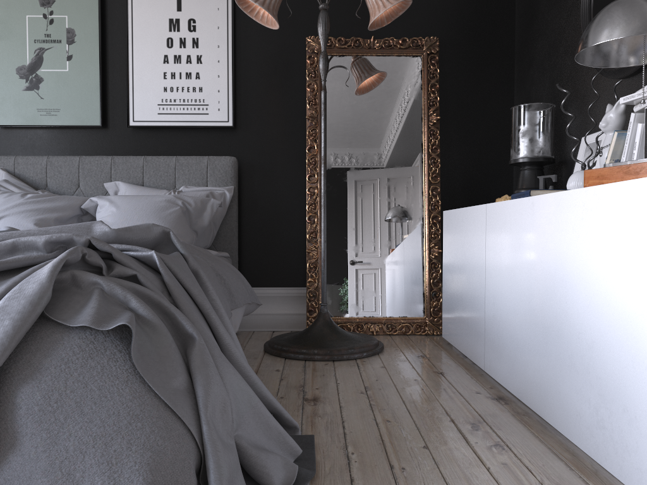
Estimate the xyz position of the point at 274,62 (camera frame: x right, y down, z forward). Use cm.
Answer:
(-37, -143, 418)

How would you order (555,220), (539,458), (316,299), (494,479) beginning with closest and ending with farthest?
(494,479), (539,458), (555,220), (316,299)

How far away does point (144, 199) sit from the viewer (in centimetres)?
356

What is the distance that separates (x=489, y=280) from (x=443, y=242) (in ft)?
3.21

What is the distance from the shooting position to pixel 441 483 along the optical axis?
65.1 inches

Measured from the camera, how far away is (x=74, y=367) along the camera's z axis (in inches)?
56.0

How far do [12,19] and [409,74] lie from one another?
293cm

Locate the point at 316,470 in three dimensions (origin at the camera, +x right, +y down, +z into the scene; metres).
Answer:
(-0.02, 0.68, 1.75)

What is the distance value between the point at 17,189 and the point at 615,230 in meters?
3.66

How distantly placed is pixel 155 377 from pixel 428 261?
2.87 metres

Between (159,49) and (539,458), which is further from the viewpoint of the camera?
(159,49)

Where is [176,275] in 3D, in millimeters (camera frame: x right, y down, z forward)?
(-493, 72, 1880)

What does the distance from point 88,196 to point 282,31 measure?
6.13ft

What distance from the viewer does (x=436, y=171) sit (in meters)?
4.12

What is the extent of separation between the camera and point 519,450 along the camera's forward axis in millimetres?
1905

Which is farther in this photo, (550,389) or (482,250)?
(482,250)

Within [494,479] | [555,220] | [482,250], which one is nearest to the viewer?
[494,479]

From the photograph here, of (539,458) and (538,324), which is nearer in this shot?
(539,458)

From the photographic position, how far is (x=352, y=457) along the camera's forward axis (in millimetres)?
1846

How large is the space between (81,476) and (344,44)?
11.8 ft

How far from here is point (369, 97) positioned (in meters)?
4.14

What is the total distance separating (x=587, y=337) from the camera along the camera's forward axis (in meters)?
1.76

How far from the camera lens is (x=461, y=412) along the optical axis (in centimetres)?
231
